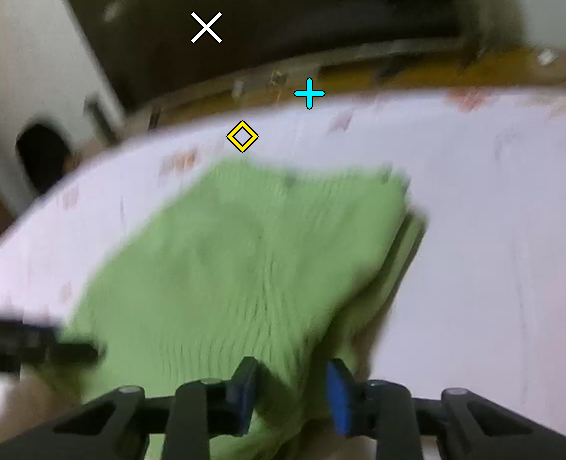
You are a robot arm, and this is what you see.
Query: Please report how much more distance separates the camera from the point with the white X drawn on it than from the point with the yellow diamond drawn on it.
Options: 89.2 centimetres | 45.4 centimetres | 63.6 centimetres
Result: 45.4 centimetres
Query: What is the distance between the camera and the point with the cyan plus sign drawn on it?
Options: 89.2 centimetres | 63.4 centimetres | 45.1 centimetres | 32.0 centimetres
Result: 89.2 centimetres
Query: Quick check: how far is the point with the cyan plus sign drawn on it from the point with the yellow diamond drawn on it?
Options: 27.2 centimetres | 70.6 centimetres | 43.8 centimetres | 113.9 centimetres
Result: 43.8 centimetres
